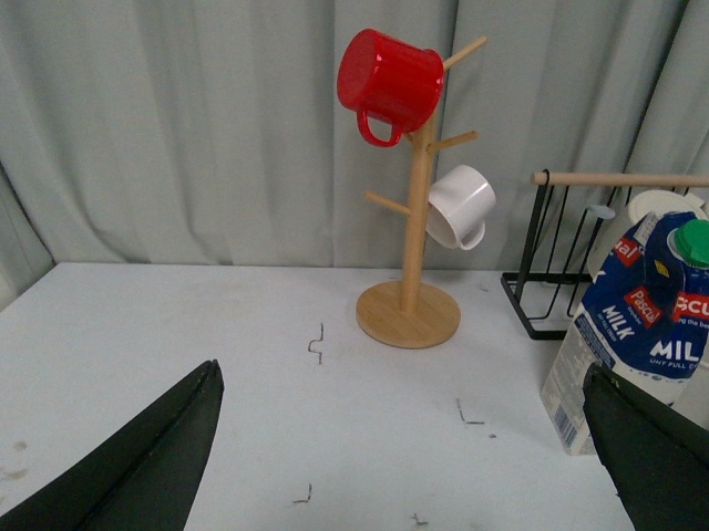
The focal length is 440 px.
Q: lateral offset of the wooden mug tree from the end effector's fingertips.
Right 0.054 m
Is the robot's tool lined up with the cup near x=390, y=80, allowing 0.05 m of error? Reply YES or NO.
YES
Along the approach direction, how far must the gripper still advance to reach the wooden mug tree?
Roughly 0.348 m
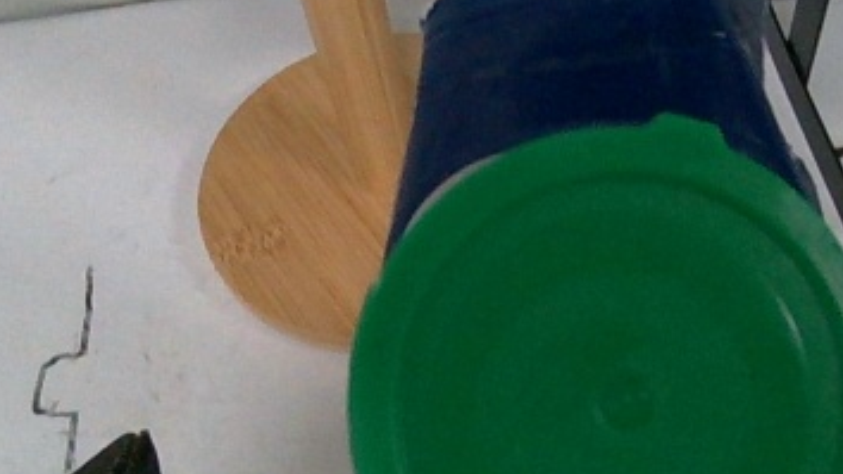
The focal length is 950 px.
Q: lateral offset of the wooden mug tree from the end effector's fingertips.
Left 0.054 m
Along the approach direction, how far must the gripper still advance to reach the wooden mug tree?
Roughly 0.204 m
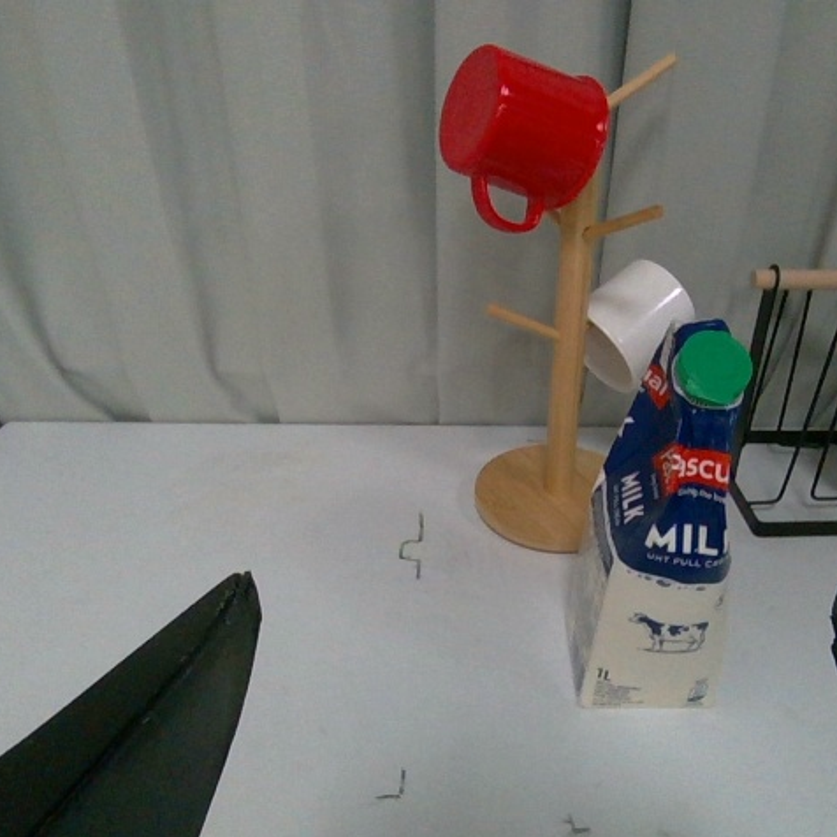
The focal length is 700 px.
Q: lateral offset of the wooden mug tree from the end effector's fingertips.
Right 0.040 m
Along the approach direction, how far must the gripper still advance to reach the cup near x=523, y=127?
Roughly 0.303 m
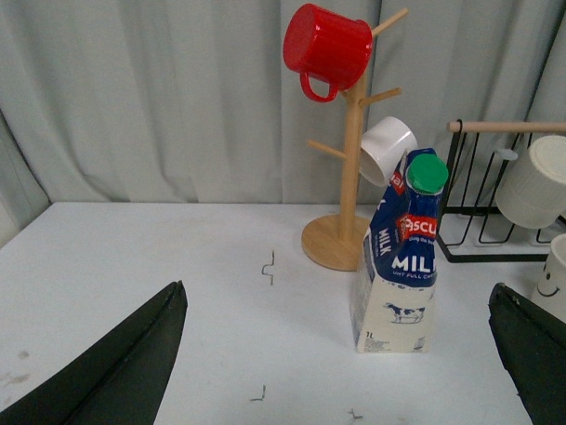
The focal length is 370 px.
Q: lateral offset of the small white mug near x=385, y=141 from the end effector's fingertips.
Right 0.101 m
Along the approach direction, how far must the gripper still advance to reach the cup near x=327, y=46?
Roughly 0.304 m
